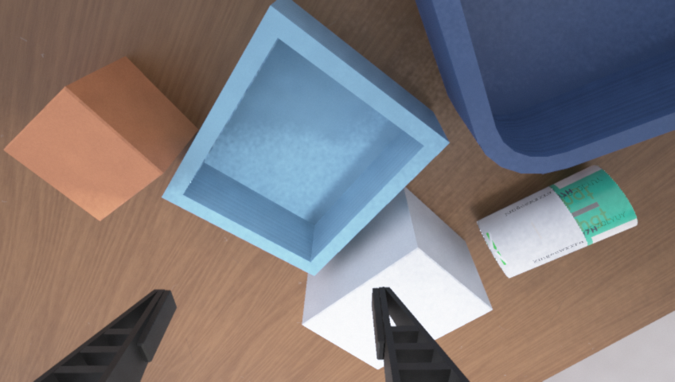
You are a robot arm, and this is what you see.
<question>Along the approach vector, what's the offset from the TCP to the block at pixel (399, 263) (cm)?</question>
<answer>About 3.6 cm along the axis.</answer>
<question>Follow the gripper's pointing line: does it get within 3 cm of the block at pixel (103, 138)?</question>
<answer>No</answer>
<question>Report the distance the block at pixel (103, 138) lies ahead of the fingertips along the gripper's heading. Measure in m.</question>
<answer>Around 0.043 m forward.</answer>
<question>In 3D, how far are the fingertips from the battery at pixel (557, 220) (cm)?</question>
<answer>13.5 cm away.</answer>
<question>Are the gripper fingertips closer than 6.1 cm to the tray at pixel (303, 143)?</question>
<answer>No</answer>
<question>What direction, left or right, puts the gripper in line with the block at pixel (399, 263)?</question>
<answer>Looks like right.</answer>
